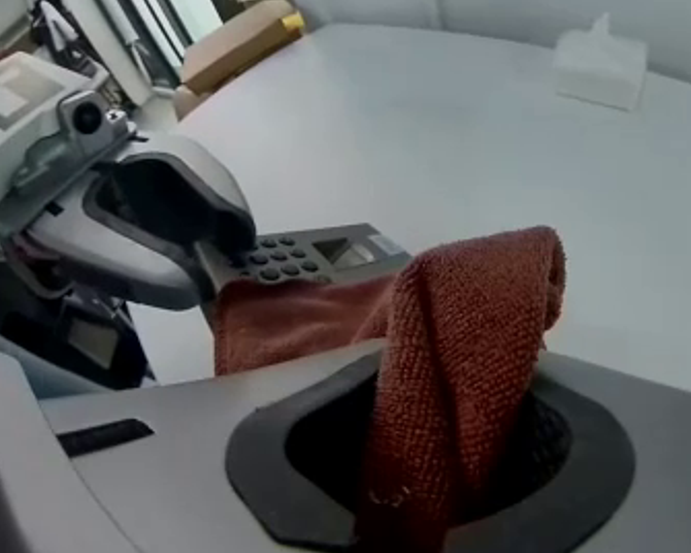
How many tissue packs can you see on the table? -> There is one tissue pack on the table.
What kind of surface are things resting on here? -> They are resting on a smooth, pale white or light grey tabletop.
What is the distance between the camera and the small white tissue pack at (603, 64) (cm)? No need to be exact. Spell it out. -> nineteen centimetres
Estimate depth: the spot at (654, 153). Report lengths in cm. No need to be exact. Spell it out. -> eighteen centimetres
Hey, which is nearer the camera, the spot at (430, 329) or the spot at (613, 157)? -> the spot at (430, 329)
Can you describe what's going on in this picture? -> A reddish-brown cloth hangs over the dark opening of a grey gripper part in the foreground, above a pale table. Behind it are a grey device with round dark buttons and another grey robot part with a camera-like lens. A white tissue pack sits toward the back of the table, and a cardboard box is visible at the upper left.
